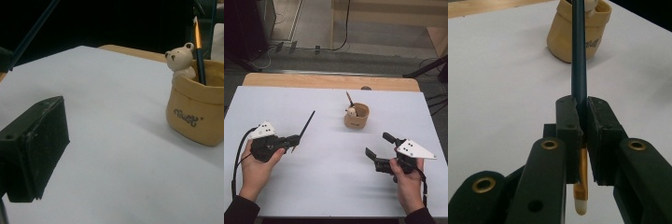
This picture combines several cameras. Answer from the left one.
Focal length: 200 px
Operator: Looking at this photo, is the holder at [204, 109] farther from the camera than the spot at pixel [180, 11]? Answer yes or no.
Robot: no
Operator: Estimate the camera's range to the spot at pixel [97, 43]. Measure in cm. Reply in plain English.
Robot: The camera is separated from the spot at pixel [97, 43] by 152.3cm.
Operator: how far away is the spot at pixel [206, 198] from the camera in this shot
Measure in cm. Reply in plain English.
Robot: The spot at pixel [206, 198] lies at roughly 17.1cm from the camera.
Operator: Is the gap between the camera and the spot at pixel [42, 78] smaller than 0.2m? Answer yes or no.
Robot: no
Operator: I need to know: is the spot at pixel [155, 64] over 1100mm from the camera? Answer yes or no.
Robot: no
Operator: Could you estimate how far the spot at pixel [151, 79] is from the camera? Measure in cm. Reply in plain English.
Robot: Along the camera's viewing axis, the spot at pixel [151, 79] is 39.0cm out.
